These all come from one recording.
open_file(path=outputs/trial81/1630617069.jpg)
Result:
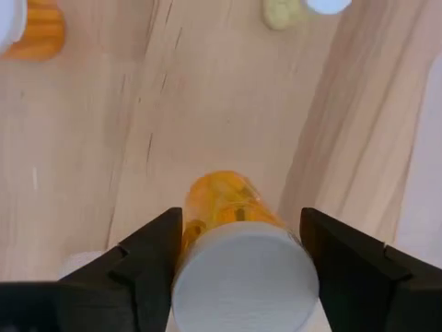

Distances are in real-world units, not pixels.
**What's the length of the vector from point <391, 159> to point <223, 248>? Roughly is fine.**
193 millimetres

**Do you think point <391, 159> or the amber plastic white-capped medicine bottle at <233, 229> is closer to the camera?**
The amber plastic white-capped medicine bottle at <233, 229>

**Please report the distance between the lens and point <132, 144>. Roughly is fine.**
187 millimetres

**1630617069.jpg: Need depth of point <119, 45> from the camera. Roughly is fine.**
171 millimetres

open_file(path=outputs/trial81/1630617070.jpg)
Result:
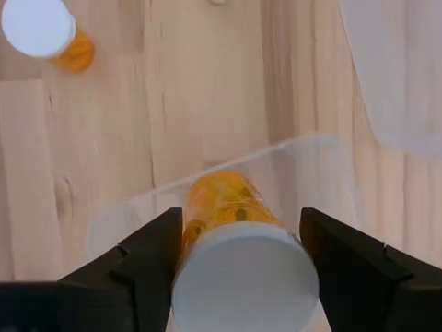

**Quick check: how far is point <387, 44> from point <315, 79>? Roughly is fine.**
82 millimetres

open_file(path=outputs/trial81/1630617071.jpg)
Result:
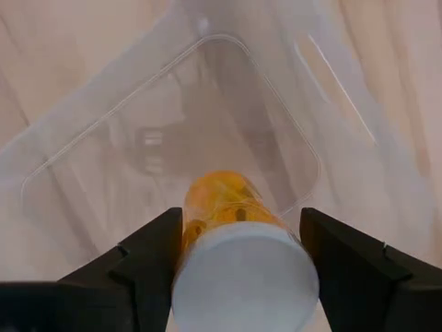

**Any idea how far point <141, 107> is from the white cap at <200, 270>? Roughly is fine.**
126 millimetres

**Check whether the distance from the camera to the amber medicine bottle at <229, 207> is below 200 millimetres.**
Yep

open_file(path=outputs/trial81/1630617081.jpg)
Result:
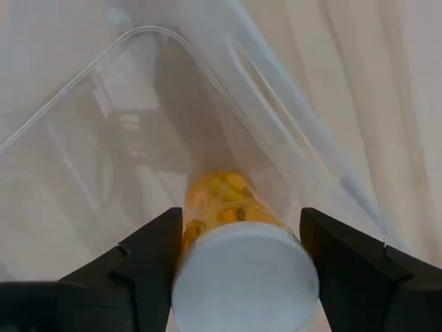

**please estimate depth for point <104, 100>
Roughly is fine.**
139 millimetres

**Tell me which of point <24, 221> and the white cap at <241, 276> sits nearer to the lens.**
The white cap at <241, 276>

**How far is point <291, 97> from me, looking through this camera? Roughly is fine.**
147 millimetres

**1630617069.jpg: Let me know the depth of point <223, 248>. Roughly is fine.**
80 millimetres

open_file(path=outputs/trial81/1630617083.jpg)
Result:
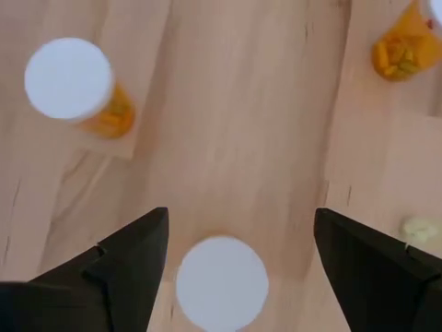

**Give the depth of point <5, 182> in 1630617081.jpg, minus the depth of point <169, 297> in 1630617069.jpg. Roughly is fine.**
60 millimetres

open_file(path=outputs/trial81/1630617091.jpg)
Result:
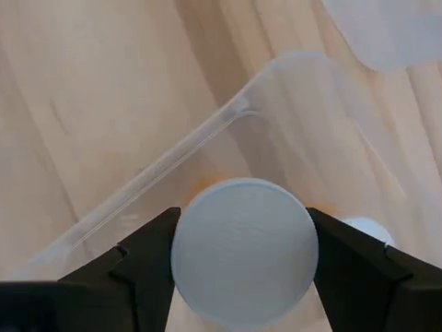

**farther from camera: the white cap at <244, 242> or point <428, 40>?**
Point <428, 40>

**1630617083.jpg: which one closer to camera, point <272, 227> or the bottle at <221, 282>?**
The bottle at <221, 282>

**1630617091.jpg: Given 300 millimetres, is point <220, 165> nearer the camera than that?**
Yep

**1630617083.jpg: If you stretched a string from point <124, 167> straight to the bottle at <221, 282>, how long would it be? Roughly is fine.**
115 millimetres

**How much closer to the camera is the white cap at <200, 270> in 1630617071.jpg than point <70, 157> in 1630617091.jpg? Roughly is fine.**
107 millimetres

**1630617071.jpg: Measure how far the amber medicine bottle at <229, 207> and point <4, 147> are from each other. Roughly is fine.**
161 millimetres

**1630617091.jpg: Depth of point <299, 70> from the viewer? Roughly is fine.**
211 millimetres

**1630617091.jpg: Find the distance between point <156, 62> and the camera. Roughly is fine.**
195 millimetres

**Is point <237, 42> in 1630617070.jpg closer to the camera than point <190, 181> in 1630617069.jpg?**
Nope

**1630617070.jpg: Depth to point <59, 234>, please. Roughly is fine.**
276 millimetres

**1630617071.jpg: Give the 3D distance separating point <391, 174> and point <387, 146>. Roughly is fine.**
20 millimetres

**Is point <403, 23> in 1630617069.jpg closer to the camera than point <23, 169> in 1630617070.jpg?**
Yep

